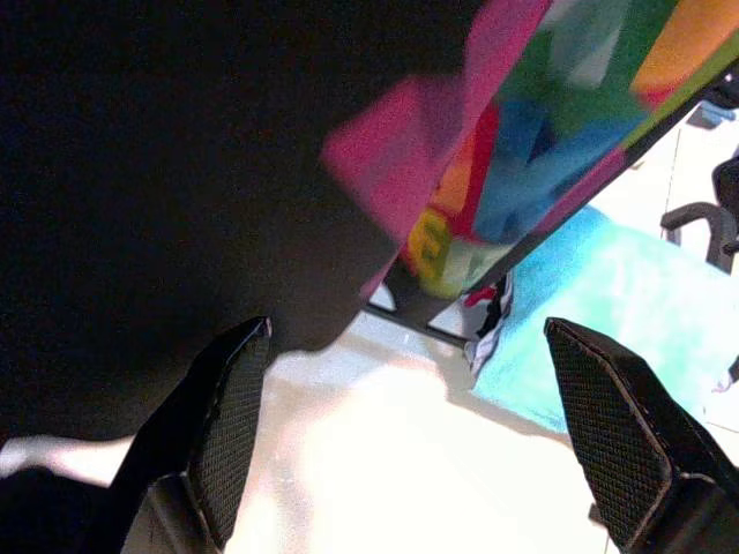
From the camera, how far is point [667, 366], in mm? Approximately 434 millimetres.
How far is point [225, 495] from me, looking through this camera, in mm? Around 80 millimetres.
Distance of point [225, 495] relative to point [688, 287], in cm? I get 50.4 centimetres.
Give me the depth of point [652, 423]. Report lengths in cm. Roughly 7.3 centimetres from the viewpoint.
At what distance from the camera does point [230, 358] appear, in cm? It's 8.8 centimetres away.
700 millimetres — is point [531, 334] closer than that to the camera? yes
